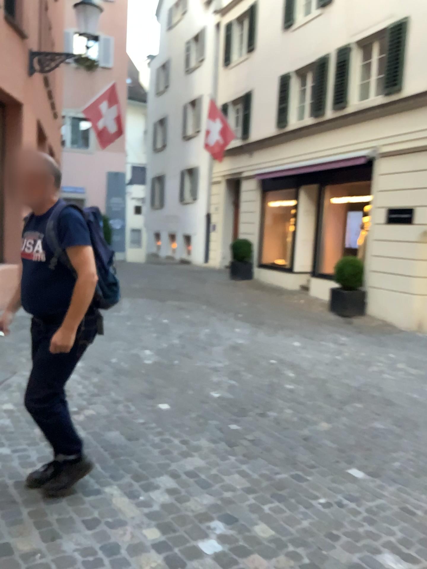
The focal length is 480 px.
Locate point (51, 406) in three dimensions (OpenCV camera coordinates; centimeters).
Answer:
(-75, 60, 223)

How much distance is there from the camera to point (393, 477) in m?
3.13

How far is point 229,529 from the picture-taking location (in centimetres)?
226

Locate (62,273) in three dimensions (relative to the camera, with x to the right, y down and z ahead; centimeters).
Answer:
(-68, -2, 217)

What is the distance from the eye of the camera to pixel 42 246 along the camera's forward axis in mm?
2182

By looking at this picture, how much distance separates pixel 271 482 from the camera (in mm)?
2799

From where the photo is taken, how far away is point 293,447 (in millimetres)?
3393

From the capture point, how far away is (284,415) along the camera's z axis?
4.02 meters

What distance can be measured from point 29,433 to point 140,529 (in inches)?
47.4

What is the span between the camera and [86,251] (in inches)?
84.1

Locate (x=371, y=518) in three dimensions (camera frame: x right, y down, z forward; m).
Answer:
(0.85, 1.28, 2.57)

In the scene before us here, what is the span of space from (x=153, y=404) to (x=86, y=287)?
1960mm

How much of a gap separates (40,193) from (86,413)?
1.85m

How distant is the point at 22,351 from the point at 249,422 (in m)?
2.44

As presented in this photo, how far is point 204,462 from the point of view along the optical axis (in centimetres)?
294

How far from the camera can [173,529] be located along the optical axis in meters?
2.20

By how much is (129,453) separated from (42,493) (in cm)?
68
